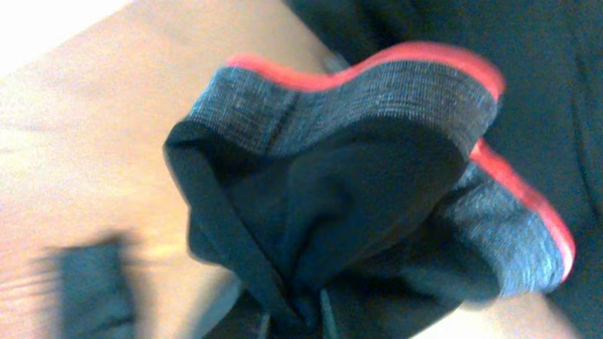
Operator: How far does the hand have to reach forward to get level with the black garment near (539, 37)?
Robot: 211 mm
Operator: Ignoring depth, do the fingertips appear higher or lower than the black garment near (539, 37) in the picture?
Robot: lower
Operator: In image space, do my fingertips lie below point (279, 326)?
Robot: no
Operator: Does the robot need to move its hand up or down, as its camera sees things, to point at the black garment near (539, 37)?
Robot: up
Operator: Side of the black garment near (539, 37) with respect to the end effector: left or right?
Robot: right
